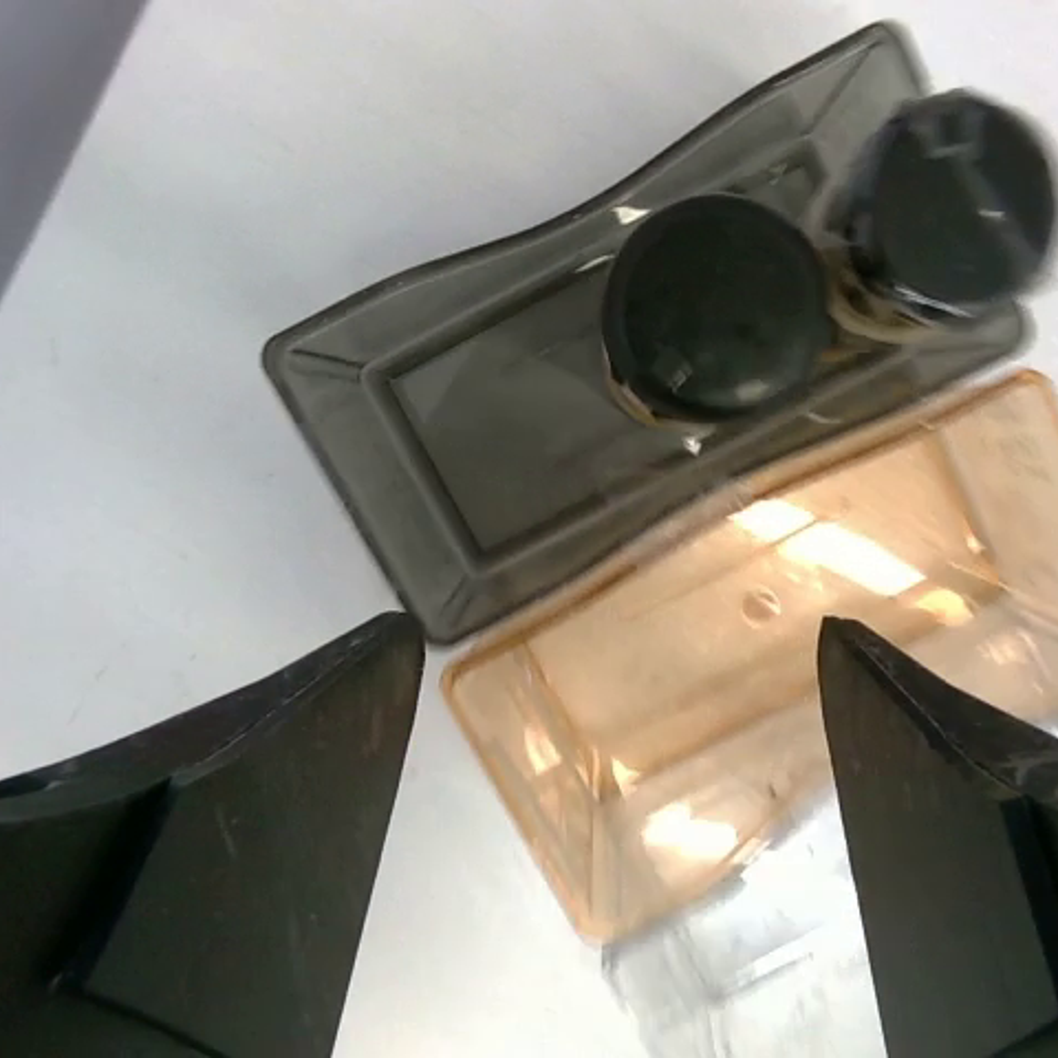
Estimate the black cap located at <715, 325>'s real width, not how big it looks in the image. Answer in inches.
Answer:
about 1.6 inches
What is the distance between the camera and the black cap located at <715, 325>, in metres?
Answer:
about 0.152 metres
